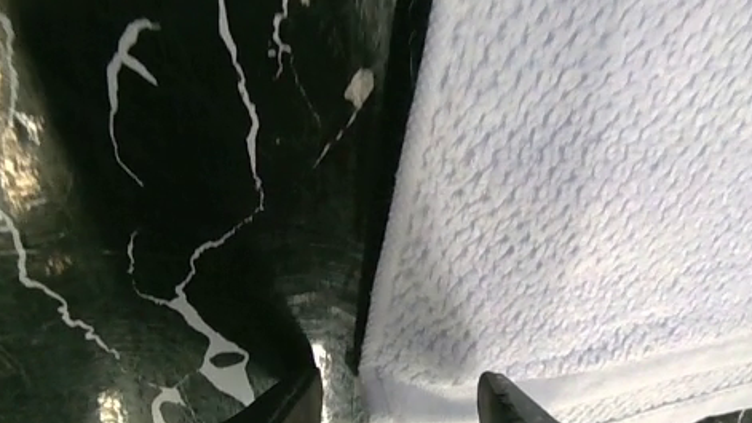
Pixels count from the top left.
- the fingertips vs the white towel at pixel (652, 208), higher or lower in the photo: Lower
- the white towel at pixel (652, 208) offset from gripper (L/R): Right by 6 cm
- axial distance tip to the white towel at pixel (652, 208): 4 cm
